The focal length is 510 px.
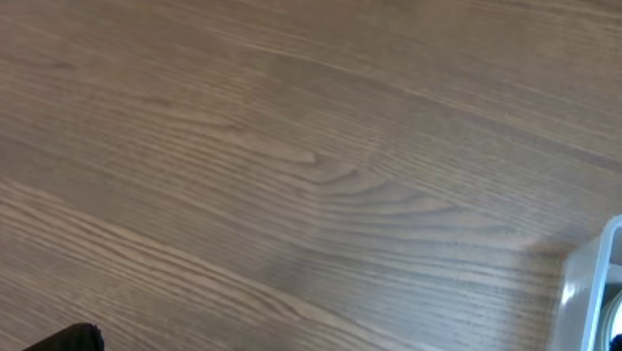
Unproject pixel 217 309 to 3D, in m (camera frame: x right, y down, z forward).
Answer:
(-0.076, 0.110, 0.434)

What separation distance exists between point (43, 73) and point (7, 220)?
14.3 centimetres

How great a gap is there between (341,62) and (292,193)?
5.43 inches

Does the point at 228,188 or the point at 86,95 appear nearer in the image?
the point at 228,188

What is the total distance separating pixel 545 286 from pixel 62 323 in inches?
15.84

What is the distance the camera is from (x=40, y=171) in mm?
483

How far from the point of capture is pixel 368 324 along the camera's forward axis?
0.42 meters

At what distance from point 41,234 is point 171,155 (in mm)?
127

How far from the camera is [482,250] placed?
1.411 ft

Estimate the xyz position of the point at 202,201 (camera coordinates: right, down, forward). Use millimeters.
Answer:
(-94, 23, 463)

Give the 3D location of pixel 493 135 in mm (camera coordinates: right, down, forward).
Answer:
(169, -37, 460)

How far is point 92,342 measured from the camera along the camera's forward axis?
3.79 inches

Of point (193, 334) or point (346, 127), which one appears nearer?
point (193, 334)

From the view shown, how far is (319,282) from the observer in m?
0.43

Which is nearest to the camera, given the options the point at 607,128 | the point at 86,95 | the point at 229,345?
the point at 229,345

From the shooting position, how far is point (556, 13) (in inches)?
19.43

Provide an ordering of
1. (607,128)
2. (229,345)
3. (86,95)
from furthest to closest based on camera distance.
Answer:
1. (86,95)
2. (607,128)
3. (229,345)

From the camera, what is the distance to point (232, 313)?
0.43 m

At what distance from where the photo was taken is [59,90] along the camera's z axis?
1.662 ft

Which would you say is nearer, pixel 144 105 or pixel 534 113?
pixel 534 113

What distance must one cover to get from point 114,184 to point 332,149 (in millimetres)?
196

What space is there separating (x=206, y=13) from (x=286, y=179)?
0.637ft

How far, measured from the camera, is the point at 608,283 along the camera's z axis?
1.328ft
